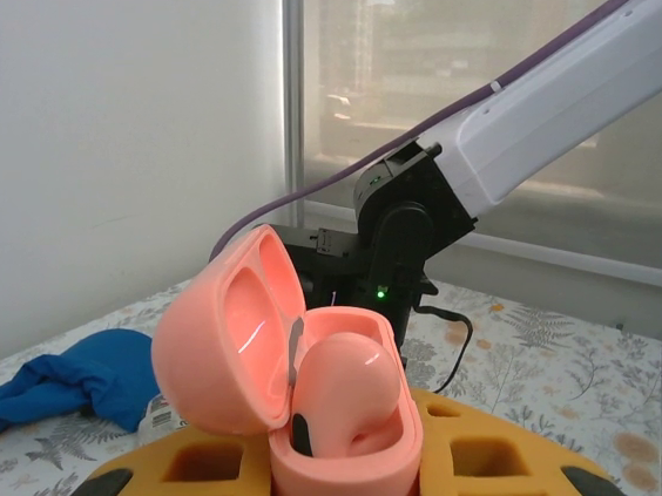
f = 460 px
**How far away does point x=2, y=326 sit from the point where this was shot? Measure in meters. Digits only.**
0.617

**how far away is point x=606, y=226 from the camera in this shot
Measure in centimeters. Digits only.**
75.2

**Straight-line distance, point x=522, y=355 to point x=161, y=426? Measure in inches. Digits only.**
17.8

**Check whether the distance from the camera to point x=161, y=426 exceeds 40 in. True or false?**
False

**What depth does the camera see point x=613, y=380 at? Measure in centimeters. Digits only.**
56.2

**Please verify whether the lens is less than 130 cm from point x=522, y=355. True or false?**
True

